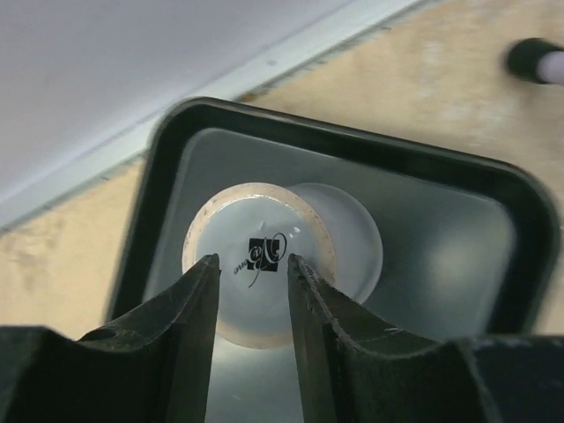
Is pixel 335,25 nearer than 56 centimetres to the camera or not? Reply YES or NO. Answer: YES.
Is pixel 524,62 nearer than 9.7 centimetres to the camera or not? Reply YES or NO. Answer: NO.
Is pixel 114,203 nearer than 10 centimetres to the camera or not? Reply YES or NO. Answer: NO.
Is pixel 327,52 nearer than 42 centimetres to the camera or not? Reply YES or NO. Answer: YES.
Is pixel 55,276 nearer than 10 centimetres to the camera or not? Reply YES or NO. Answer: NO.
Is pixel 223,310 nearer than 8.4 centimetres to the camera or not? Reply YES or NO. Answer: NO.
